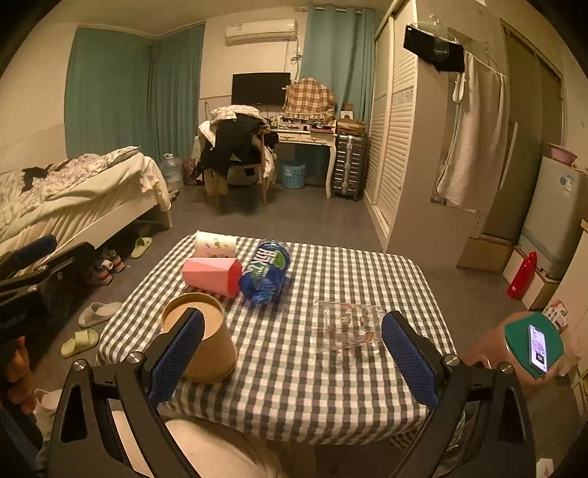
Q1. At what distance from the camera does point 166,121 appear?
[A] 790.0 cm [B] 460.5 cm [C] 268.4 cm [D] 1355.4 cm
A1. C

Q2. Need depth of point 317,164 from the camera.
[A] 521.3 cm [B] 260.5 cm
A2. B

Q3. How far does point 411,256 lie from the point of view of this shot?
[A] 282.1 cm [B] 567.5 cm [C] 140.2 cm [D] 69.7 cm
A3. C

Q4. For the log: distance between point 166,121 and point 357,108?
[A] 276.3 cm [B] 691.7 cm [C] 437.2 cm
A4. A

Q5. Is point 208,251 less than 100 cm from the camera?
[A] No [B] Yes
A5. B

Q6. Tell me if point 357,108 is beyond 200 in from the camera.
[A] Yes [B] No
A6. B

